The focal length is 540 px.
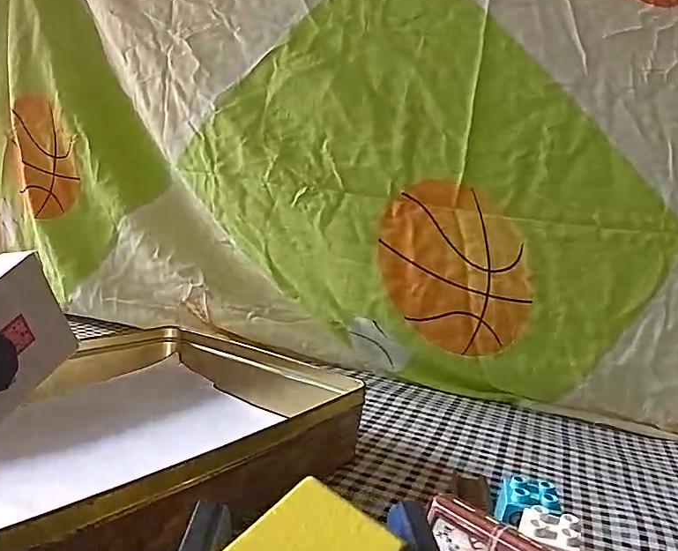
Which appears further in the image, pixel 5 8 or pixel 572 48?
pixel 5 8

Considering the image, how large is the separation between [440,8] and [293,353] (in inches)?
15.66

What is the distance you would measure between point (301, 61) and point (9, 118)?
0.412m

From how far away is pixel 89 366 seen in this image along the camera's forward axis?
0.382 meters

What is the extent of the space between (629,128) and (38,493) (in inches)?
21.72

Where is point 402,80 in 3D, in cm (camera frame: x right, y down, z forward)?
(6.3, -19.2, 50.4)

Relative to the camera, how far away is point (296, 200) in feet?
1.764

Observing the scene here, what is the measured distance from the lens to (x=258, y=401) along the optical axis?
1.359 ft

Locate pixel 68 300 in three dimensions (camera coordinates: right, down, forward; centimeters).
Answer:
(-33.1, 2.0, 60.7)

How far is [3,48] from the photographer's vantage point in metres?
0.623

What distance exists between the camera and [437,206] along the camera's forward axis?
50.4 cm

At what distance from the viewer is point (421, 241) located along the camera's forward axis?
0.509 m

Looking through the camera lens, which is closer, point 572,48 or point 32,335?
point 32,335

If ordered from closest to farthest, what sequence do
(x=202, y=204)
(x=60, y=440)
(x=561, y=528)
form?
(x=561, y=528) → (x=60, y=440) → (x=202, y=204)

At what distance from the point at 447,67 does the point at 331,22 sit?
0.413 ft

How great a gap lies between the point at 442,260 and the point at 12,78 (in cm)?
59.9

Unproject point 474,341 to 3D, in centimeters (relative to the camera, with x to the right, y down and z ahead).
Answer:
(12.9, 6.0, 50.1)

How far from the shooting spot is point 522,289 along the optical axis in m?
0.489

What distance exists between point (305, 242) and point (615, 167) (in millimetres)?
314

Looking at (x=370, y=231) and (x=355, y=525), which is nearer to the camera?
(x=355, y=525)

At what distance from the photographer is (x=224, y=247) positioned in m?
0.585

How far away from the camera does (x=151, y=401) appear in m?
0.384

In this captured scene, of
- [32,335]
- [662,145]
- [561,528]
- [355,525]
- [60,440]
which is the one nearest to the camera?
[355,525]
